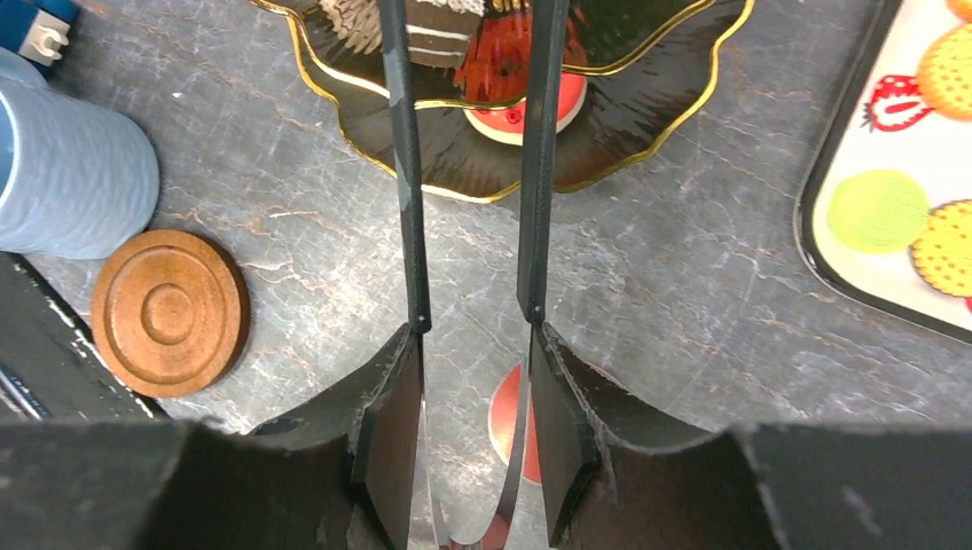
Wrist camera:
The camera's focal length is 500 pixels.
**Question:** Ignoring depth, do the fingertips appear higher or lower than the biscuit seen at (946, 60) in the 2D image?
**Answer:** lower

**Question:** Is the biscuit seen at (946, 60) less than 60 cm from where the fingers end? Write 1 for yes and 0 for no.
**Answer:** 1

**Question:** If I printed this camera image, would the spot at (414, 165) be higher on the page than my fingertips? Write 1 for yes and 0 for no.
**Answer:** 1

